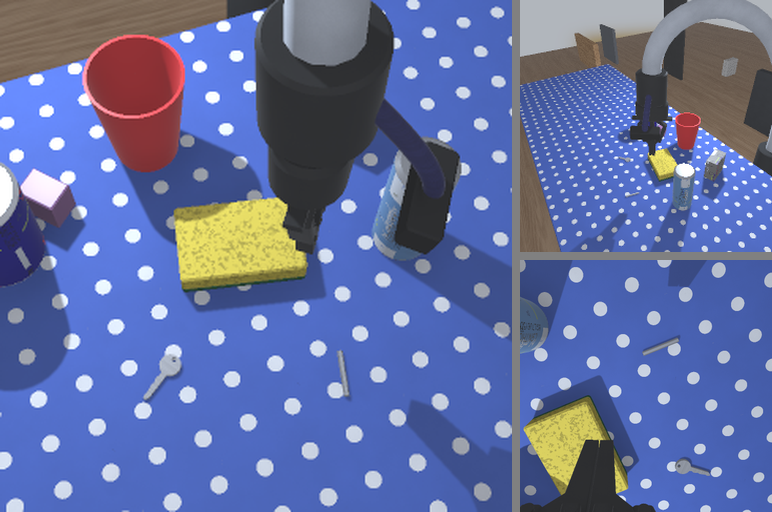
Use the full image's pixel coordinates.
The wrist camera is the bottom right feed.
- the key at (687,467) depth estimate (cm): 26.6
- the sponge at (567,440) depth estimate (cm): 21.1
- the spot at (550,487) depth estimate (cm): 25.1
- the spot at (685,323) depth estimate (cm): 22.8
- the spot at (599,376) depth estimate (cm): 22.8
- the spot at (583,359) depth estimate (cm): 22.1
